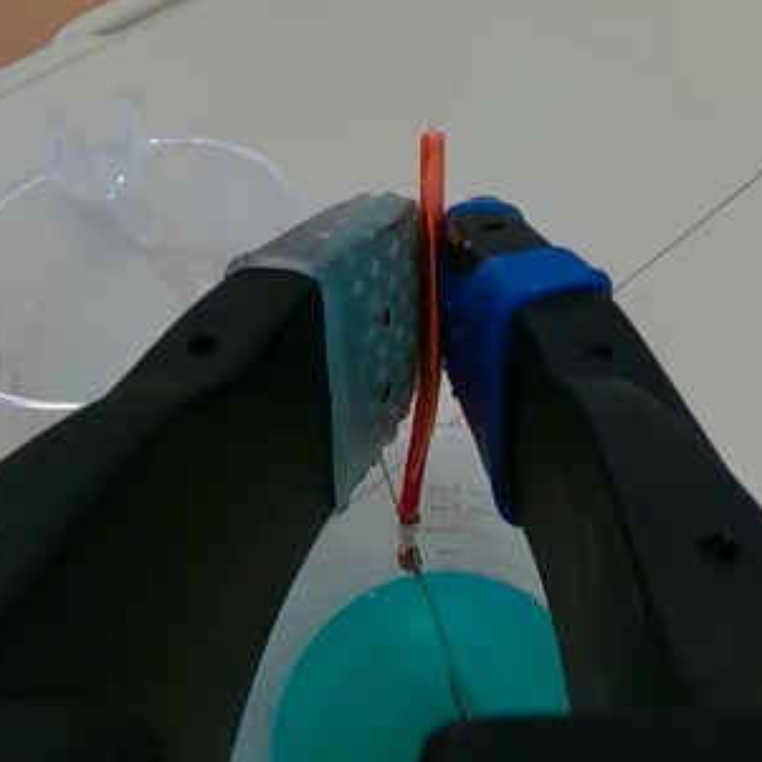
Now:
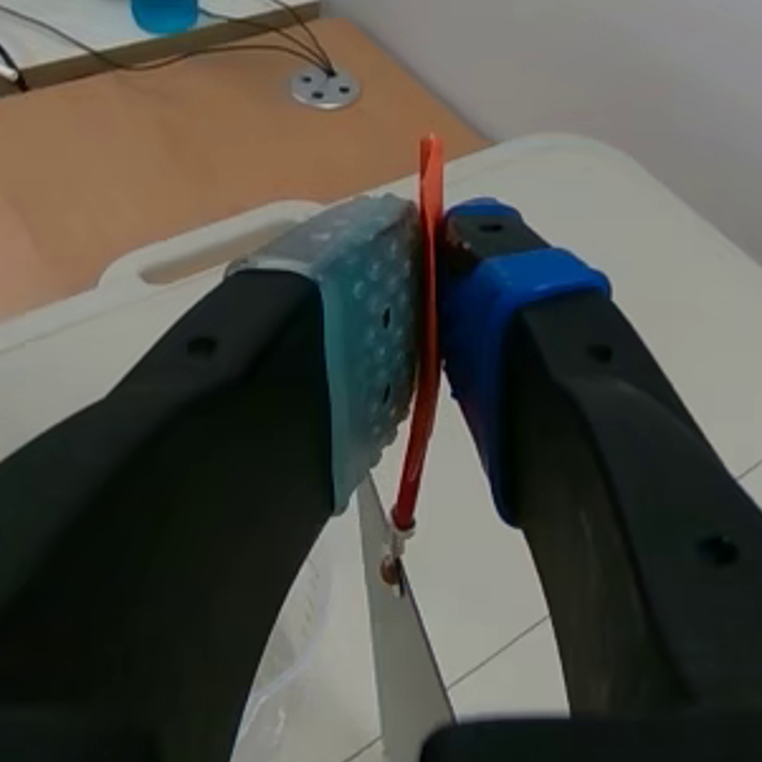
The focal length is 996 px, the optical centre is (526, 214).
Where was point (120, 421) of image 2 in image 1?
on the gripper
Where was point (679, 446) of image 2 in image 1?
on the gripper
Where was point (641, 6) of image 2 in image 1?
out of view
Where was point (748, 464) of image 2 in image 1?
out of view
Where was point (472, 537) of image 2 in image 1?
hidden
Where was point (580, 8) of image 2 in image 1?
out of view
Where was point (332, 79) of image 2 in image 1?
out of view
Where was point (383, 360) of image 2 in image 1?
on the gripper
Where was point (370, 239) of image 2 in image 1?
on the gripper
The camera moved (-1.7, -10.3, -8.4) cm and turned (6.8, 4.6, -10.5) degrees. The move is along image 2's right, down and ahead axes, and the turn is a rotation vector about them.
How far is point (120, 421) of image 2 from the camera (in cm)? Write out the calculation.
Same point in image 1: it moves with the camera, so can't triangulate
Estimated depth: about 7.6 cm
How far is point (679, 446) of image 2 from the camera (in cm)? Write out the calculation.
Same point in image 1: it moves with the camera, so can't triangulate
Estimated depth: about 7.6 cm
